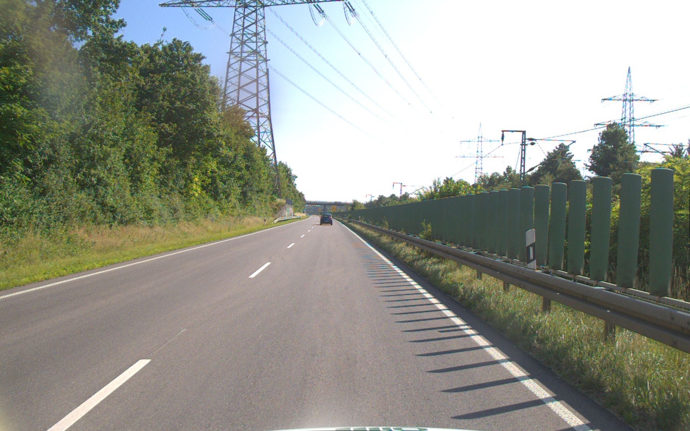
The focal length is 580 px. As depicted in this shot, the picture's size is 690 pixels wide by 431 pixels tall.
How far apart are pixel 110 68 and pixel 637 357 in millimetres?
22439

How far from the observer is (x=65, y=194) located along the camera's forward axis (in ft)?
69.3

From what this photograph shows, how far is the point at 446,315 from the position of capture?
9.02m

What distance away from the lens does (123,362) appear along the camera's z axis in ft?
19.0

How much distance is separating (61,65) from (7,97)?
2244mm

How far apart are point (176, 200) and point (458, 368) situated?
34.8 m

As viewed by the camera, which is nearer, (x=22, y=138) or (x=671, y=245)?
(x=671, y=245)

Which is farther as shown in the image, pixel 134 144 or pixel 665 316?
pixel 134 144

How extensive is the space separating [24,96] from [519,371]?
17443mm

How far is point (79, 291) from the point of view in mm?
11069

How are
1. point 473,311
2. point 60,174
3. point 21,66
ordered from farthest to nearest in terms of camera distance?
point 60,174 → point 21,66 → point 473,311

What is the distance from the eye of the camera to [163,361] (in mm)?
5985

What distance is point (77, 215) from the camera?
21.7 meters

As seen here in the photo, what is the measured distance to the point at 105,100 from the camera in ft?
89.1

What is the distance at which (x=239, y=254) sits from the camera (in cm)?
2133

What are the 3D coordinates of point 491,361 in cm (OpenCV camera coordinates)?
(149, 151, 616)

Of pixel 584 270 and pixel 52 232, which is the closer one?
pixel 584 270

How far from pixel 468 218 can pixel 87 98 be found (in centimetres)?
1638

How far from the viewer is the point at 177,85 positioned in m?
37.0

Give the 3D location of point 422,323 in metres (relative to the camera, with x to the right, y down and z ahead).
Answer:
(1.02, 1.52, 8.34)

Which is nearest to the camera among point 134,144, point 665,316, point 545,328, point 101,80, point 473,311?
point 665,316

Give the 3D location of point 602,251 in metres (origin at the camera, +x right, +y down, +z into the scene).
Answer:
(3.05, 0.45, 7.02)

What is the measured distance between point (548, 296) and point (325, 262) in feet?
36.6
